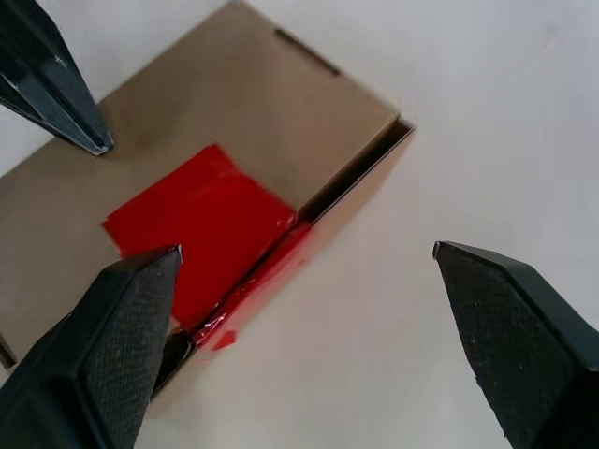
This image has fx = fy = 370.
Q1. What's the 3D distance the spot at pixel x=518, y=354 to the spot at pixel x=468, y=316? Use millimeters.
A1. 18

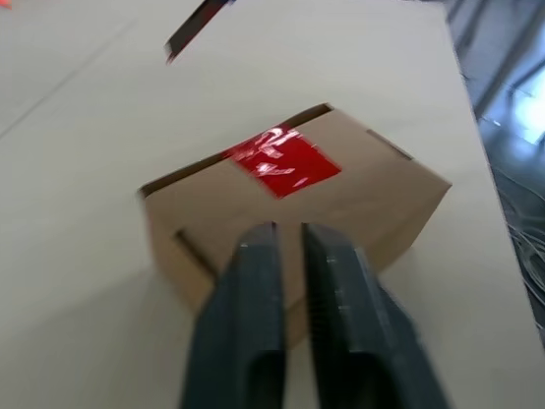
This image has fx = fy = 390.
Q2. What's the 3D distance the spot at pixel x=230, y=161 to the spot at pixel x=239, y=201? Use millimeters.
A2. 29

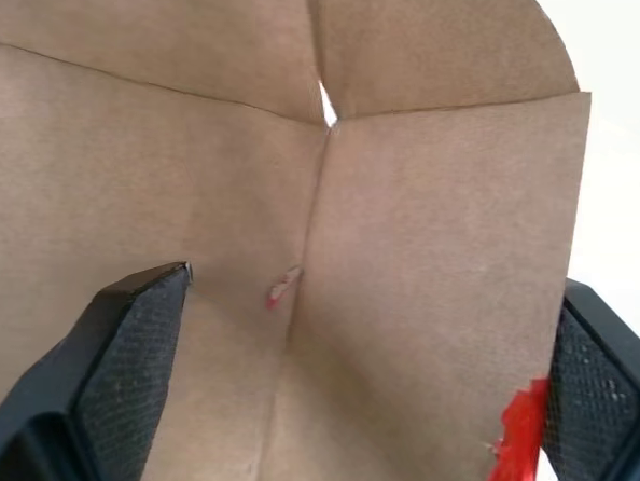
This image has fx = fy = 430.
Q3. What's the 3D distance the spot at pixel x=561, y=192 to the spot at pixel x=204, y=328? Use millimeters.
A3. 83

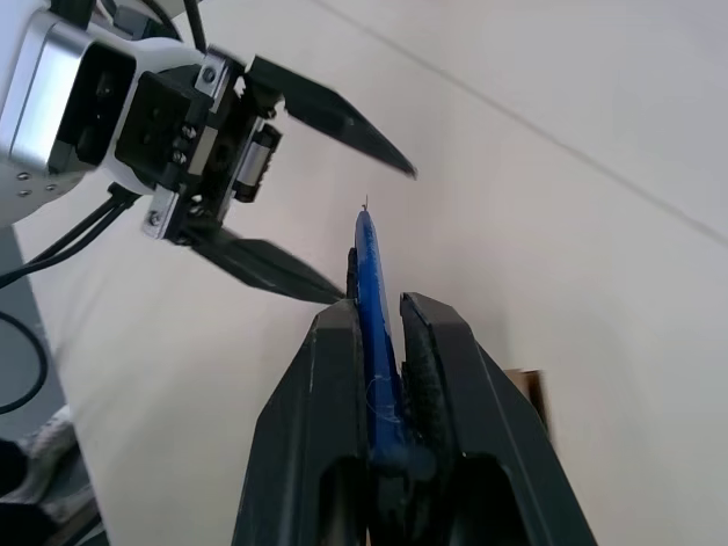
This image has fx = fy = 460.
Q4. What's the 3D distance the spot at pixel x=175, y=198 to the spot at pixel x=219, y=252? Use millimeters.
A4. 25

